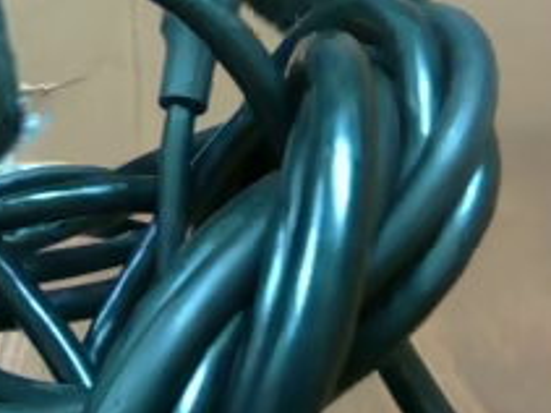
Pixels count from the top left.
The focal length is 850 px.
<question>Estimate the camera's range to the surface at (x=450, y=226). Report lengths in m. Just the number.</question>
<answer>0.083</answer>
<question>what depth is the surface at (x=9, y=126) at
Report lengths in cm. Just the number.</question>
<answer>12.3</answer>
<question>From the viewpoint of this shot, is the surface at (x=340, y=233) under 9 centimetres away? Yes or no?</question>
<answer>yes</answer>
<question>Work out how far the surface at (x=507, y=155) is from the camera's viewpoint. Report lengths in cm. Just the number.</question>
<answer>107.5</answer>
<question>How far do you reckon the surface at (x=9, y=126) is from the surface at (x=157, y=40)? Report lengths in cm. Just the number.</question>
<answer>89.7</answer>
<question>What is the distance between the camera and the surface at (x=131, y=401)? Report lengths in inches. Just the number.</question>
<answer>2.6</answer>
